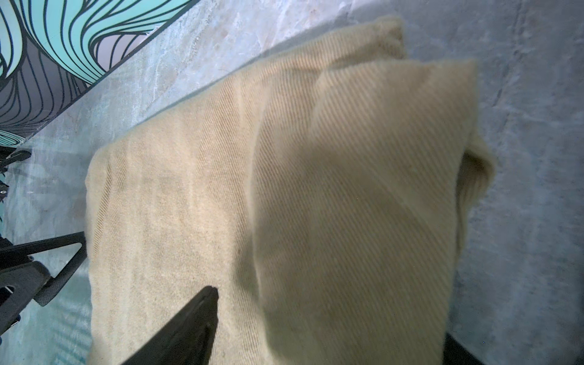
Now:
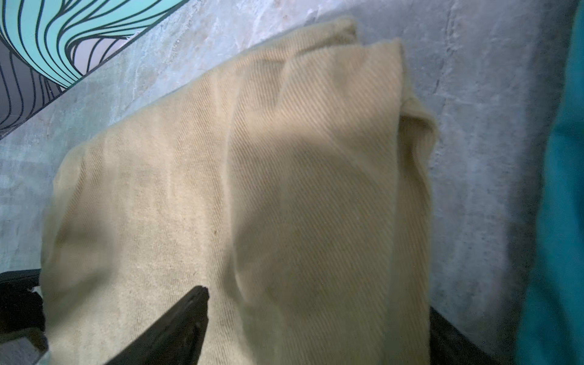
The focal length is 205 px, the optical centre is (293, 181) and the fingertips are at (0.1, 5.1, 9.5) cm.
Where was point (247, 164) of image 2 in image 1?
[273, 187]
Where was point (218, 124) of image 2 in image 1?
[242, 135]
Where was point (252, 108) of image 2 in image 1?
[280, 126]
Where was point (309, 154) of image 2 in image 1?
[346, 186]
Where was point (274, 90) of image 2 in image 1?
[306, 106]
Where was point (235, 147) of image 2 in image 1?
[260, 167]
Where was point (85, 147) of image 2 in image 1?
[110, 149]
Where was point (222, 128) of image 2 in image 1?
[246, 140]
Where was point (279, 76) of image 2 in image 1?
[312, 89]
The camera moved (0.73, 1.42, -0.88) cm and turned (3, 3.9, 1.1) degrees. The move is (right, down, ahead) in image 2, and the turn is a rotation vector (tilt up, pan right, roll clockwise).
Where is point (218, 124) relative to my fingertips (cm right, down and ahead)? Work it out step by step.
Same point in image 1: (242, 135)
Lens distortion: small, but non-square pixels can throw off triangulation
Depth ≈ 13.0 cm
Right of the camera ≈ -4.7 cm
Down from the camera ≈ -3.3 cm
Offset = (right, down, depth) - fingertips = (-4.7, -3.3, 13.0) - (0.1, 5.1, 9.5) = (-4.8, -8.4, 3.5) cm
Between the fingers? no
